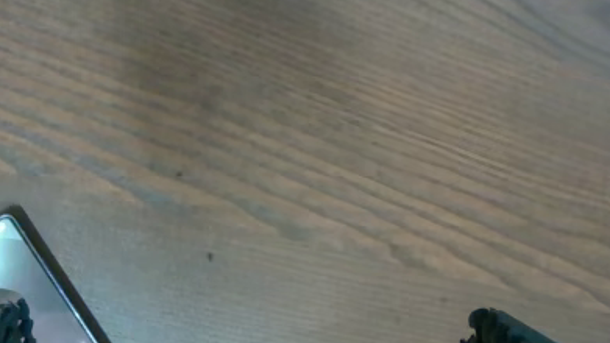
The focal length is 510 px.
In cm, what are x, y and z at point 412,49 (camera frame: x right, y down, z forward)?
(7.9, -9.1, 38.2)

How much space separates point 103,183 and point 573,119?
0.37m

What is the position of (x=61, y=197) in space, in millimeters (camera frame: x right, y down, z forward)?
(-141, 15, 284)

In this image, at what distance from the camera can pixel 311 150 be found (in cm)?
34.4

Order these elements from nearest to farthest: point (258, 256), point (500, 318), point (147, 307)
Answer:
point (500, 318) < point (147, 307) < point (258, 256)

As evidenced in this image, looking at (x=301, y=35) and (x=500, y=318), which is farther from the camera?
(x=301, y=35)

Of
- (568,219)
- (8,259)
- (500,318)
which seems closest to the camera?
(500,318)

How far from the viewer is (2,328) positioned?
3.19 inches

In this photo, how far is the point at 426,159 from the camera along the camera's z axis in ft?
1.23

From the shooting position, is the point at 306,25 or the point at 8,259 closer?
the point at 8,259

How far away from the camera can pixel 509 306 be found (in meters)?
0.39

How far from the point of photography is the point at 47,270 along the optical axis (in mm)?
268

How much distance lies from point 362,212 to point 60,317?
0.20 metres

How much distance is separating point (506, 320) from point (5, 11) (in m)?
0.31

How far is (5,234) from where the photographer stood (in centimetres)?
26.1

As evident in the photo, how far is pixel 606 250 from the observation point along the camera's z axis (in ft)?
1.40

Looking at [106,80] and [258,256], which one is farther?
[258,256]

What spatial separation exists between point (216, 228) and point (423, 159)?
15.9cm

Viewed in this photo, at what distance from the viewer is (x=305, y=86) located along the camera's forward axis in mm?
347

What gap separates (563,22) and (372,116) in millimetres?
205

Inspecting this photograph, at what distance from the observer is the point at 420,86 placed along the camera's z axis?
14.98 inches

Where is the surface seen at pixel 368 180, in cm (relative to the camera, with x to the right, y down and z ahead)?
(4.3, 0.6, 35.7)

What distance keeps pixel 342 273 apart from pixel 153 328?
0.13 m
